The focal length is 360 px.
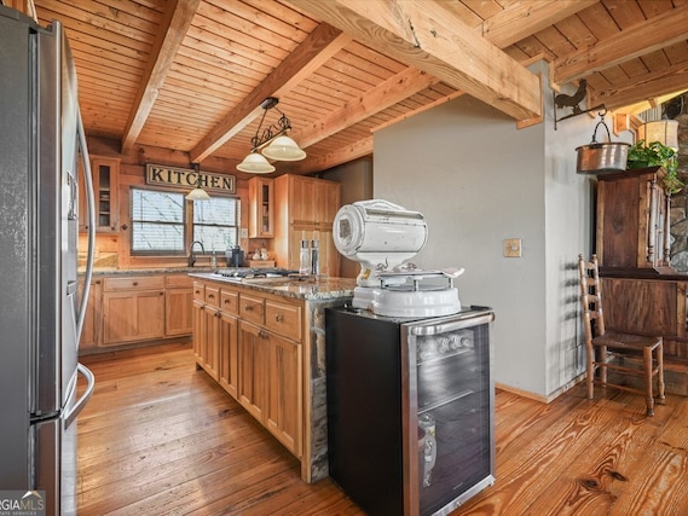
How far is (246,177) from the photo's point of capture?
577 cm

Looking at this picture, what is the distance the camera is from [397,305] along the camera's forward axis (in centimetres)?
142

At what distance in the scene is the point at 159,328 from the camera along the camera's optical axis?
4.27 metres

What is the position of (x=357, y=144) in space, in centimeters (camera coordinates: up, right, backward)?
(156, 19, -489)

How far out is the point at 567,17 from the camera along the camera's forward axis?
2.20 m

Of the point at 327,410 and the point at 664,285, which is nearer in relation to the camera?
the point at 327,410

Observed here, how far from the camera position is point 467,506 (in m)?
1.50

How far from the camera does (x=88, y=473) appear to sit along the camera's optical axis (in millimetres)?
1810

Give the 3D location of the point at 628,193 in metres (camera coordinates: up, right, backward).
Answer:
(0.52, 2.30, -2.80)

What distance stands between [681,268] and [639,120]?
1.64 metres

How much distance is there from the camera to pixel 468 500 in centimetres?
154

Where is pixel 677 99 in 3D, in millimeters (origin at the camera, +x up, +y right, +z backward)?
(1691, 3566, -3691)

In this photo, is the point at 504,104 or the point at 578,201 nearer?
the point at 504,104

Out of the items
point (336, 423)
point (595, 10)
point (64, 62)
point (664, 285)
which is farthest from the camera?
point (664, 285)

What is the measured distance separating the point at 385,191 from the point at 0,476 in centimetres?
348

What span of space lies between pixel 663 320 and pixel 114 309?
519 centimetres

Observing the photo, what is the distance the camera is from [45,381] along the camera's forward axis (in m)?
0.95

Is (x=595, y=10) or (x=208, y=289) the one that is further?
(x=208, y=289)

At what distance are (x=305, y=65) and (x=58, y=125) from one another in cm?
192

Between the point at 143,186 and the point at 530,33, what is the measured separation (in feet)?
15.4

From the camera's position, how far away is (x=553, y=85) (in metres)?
2.65

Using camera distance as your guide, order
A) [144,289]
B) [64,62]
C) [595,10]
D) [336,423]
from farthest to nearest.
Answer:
[144,289] → [595,10] → [336,423] → [64,62]

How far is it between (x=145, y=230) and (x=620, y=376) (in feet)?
18.3
